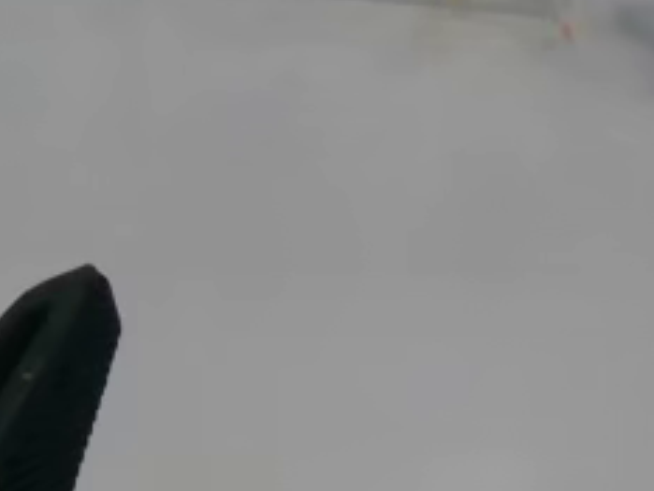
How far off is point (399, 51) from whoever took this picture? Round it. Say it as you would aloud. Nineteen inches.
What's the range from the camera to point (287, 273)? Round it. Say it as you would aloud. Thirteen inches.
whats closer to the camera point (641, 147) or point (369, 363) Point (369, 363).
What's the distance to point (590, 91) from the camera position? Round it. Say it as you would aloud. Eighteen inches.
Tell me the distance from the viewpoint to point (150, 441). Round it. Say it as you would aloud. Eleven inches.
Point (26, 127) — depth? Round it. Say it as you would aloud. Sixteen inches.
